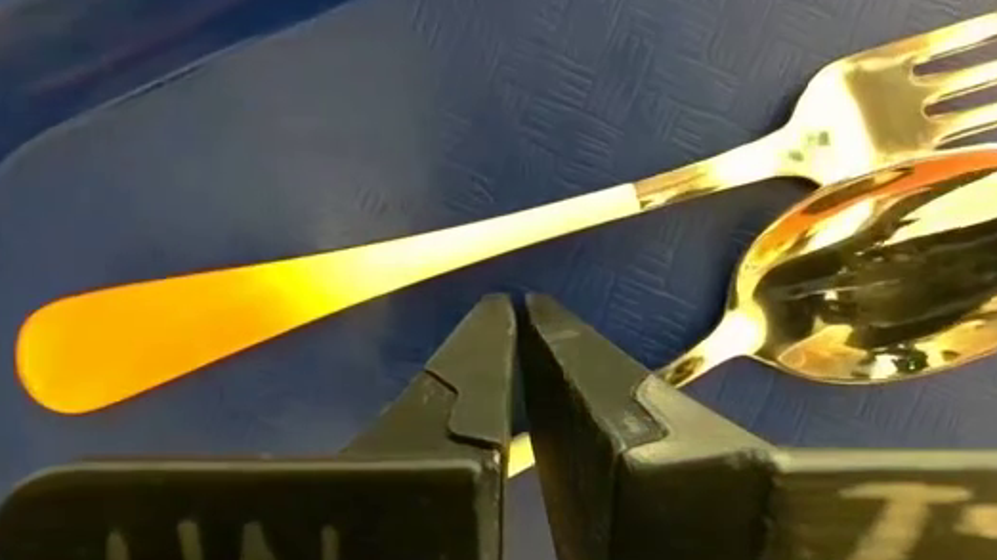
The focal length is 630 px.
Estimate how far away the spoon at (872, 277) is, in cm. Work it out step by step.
True span ≈ 3.6 cm
Edges: (851, 181), (895, 379)
Span in the image = sqrt((895 - 851)^2 + (379 - 181)^2) = 203 px
Distance = focal length * true span / span in the image = 630 * 3.6 / 203 = 11.2 cm
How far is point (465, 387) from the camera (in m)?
0.07
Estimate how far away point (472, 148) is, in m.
0.11
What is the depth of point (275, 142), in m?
0.11
